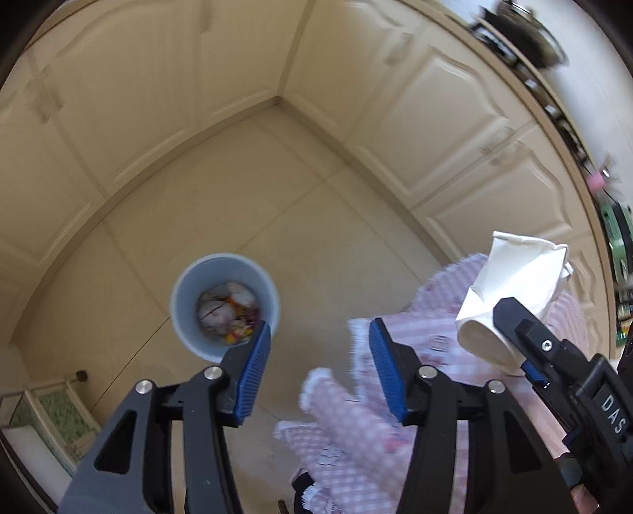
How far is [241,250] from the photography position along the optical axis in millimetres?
791

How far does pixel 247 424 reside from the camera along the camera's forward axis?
64.1 cm

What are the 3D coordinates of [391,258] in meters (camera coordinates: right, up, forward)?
(0.299, 0.017, 0.970)

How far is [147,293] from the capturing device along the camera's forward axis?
0.649 metres

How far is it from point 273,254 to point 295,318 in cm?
22.8

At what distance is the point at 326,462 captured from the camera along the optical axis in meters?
0.360

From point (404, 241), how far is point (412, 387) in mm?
1014

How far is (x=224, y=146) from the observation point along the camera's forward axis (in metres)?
0.867

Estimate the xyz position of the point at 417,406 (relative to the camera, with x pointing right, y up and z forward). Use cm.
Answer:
(3.2, -4.6, 6.3)

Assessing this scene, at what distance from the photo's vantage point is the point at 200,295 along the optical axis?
25.50 inches

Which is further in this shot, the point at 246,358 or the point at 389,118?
the point at 389,118

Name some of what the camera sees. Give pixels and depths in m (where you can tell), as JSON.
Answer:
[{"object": "grey trash bin", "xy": [225, 304], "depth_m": 0.672}, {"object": "cup", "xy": [510, 293]}, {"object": "pink checked tablecloth", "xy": [370, 425], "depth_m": 0.263}]

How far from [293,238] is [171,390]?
80.8 centimetres

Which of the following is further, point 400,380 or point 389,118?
point 389,118

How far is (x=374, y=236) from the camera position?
0.970 meters

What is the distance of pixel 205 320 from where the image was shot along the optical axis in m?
0.639

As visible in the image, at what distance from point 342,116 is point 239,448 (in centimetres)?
127.3

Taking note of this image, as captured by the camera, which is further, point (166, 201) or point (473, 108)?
point (166, 201)
